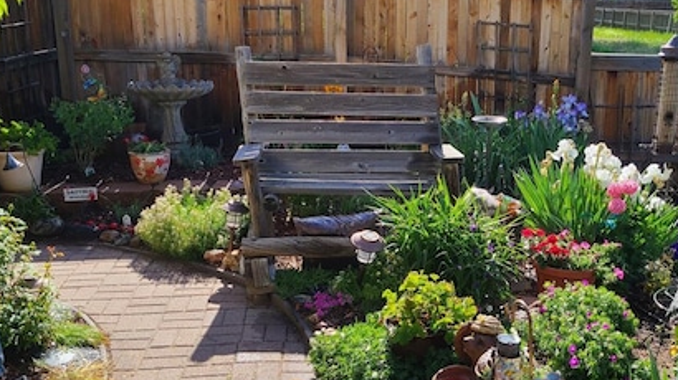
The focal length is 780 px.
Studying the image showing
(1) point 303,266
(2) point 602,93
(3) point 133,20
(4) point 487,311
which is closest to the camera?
(4) point 487,311

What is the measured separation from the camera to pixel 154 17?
774 cm

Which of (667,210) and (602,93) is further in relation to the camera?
(602,93)

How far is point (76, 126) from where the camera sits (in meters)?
6.67

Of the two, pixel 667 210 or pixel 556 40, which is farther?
pixel 556 40

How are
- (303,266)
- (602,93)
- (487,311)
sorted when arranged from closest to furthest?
(487,311) → (303,266) → (602,93)

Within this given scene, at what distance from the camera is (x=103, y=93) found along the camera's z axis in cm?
726

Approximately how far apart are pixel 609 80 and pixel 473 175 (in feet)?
5.77

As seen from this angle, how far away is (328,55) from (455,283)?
4.22 meters

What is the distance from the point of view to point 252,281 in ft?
15.4

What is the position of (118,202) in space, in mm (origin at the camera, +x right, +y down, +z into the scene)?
(-1739, 102, 6341)

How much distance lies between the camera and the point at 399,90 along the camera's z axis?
7.02 metres

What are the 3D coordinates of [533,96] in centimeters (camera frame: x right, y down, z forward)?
(172, -83, 681)

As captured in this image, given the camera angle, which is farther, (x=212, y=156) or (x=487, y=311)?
(x=212, y=156)

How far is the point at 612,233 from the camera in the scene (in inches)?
174

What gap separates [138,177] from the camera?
6535 millimetres

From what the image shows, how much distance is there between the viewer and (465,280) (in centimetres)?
387

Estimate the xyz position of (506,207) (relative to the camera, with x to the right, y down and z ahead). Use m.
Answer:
(1.02, 0.11, 4.68)

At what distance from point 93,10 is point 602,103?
4.84 m

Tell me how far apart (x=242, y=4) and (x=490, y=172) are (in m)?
3.31

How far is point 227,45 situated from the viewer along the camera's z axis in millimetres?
7742

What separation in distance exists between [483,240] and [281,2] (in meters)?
4.39

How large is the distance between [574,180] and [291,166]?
71.2 inches
